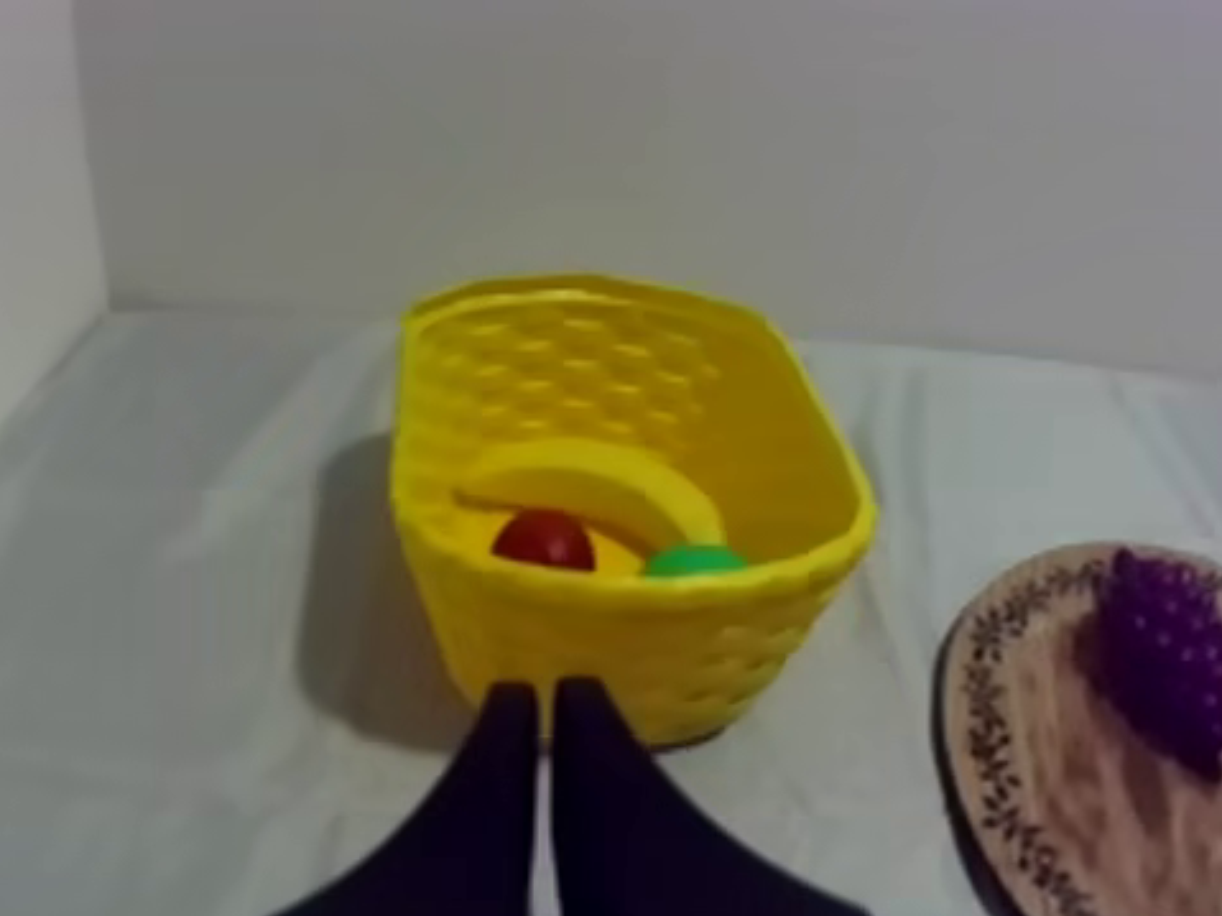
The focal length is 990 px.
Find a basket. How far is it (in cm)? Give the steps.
Position in the image: (611, 639)
Opposite edges: (392, 493), (873, 529)
Apparent size = √((873 - 392)² + (529 - 493)²) = 482 px
Actual size ≈ 18.4 cm
Distance from the camera = focal length × actual size / apparent size = 990 × 18.4 / 482 = 37.8 cm
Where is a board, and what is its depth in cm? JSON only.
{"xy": [1082, 827], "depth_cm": 35.9}
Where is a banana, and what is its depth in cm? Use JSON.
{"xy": [590, 480], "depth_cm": 51.5}
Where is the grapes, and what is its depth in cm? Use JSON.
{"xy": [1172, 651], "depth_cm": 40.0}
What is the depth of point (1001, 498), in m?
0.551
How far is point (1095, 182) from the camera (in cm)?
61.1
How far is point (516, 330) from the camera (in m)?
0.516
